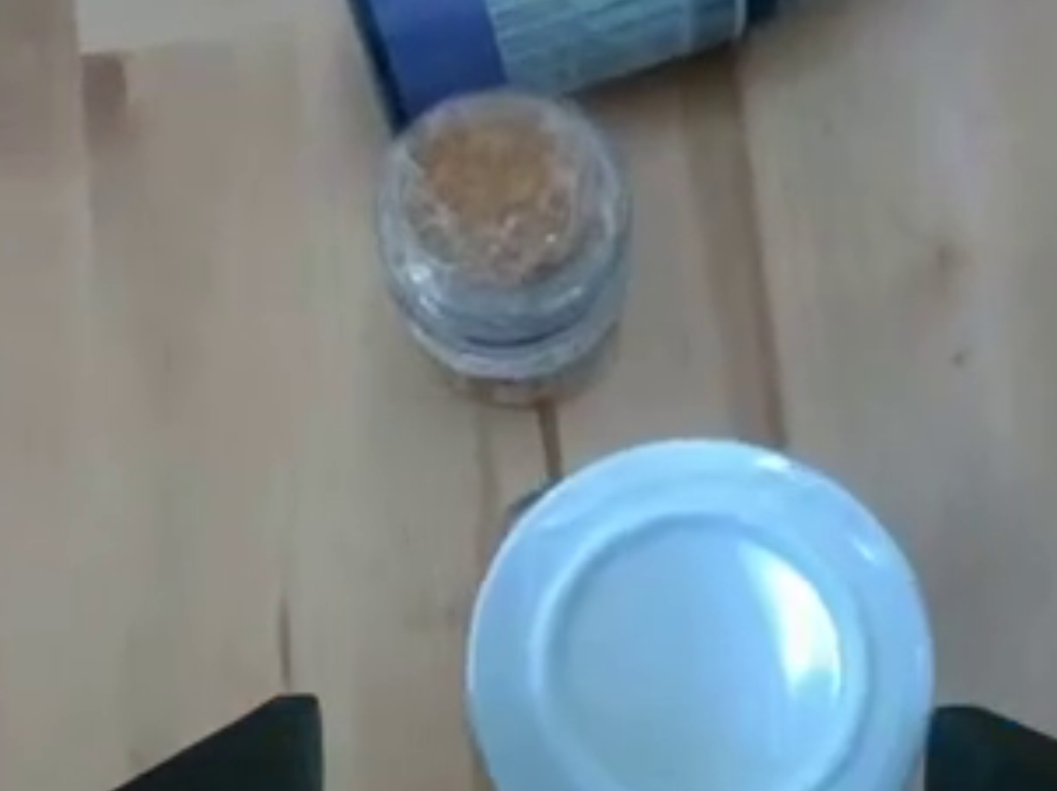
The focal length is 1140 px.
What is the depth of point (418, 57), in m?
0.195
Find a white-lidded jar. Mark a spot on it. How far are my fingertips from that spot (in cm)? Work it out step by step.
Where the fingertips would meet: at (629, 748), depth ≈ 11.0 cm
White-lidded jar: at (698, 670), depth ≈ 10.7 cm
Ahead = object depth - fingertip depth = 10.7 - 11.0 = -0.3 cm
Right of the fingertips ≈ 0.6 cm
Down from the fingertips ≈ -0.8 cm
Total distance = √(ahead² + right² + down²) = √((-0.3)² + 0.6² + (-0.8)²) = 1.0 cm
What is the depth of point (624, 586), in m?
0.109
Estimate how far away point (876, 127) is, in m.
0.222
